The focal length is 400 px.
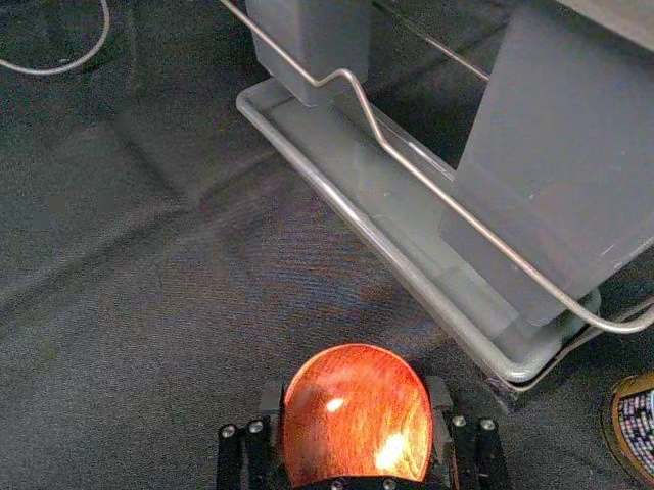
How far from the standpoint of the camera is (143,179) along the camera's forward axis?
251 mm

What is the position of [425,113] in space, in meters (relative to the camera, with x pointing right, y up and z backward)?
(0.067, 0.089, -0.270)

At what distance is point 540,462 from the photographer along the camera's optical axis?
0.569 feet

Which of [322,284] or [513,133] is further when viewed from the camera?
[322,284]

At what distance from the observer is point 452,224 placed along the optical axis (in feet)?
0.55

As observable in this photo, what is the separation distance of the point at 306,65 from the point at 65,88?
20.7 centimetres

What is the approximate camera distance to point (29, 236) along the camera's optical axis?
0.767ft

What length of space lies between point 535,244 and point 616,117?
2.03 inches

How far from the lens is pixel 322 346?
0.20m

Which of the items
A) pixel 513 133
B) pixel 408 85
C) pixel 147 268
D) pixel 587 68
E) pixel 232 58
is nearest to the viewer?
pixel 587 68

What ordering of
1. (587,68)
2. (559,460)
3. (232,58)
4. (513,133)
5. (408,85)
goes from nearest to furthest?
(587,68), (513,133), (559,460), (408,85), (232,58)

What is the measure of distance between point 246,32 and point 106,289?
0.733 feet

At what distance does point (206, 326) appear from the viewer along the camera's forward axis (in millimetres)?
205

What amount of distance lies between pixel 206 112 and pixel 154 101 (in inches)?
1.63

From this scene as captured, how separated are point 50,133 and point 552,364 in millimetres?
333

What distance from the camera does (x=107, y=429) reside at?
0.605ft

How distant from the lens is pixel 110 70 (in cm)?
30.0

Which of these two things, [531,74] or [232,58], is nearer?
[531,74]

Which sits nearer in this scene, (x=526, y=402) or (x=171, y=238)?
(x=526, y=402)

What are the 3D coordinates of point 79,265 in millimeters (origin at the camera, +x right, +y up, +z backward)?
(-138, -11, -224)

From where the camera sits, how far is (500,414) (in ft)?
0.60

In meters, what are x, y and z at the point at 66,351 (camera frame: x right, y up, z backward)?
(-0.131, -0.053, -0.201)

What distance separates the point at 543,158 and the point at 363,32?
0.12 m
